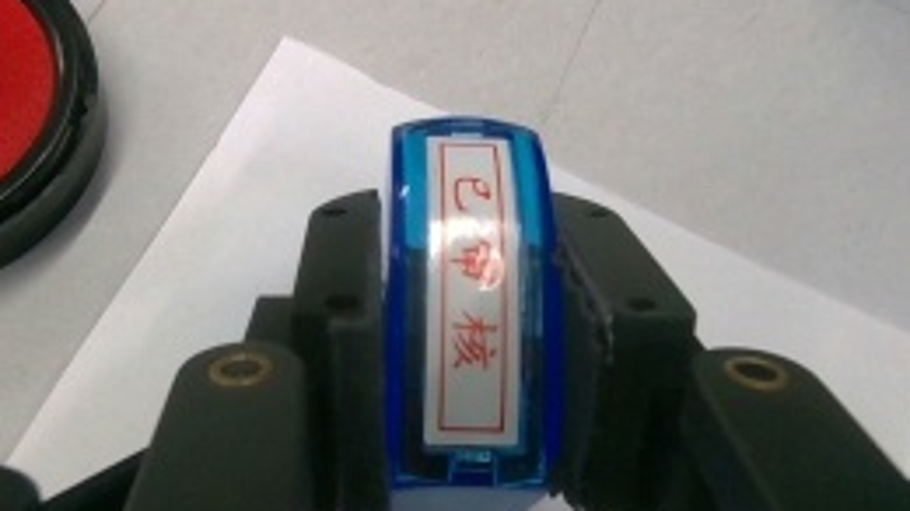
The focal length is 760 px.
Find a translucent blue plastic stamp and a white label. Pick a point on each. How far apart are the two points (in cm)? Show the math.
Translucent blue plastic stamp: pixel (470, 281), depth ~ 9.7 cm
White label: pixel (470, 376), depth ~ 9.7 cm
Difference across the image ~ 1.2 cm
Depth difference = 9.7 - 9.7 = 0.0 cm
Total distance = sqrt(difference across the image**2 + depth difference**2) = sqrt(1.2**2 + 0.0**2) = 1.2 cm
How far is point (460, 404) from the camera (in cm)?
9.7
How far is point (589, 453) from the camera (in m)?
0.09
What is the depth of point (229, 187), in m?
0.14
